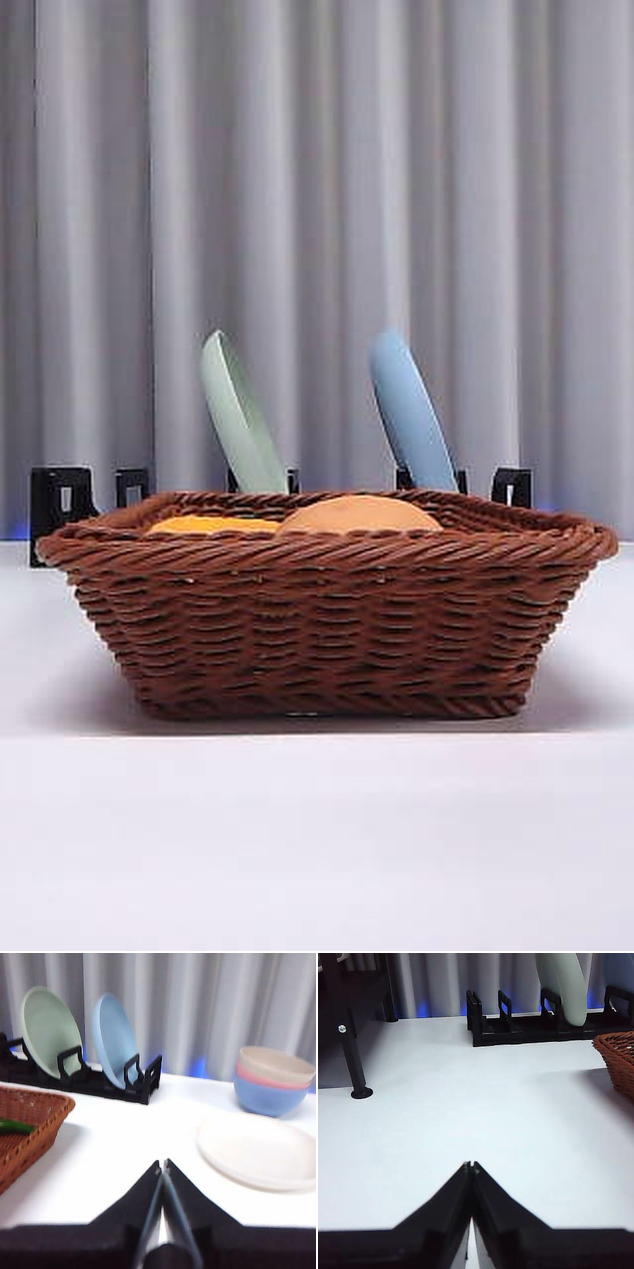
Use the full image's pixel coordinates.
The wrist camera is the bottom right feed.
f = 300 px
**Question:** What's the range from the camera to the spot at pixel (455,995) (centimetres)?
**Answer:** 74.4 cm

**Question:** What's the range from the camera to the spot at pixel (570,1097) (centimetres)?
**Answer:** 39.9 cm

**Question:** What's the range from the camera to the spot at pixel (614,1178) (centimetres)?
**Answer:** 27.5 cm

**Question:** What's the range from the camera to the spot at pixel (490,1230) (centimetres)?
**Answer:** 8.1 cm

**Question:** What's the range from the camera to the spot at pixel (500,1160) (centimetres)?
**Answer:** 29.7 cm

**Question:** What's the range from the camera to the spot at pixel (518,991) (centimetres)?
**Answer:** 77.5 cm

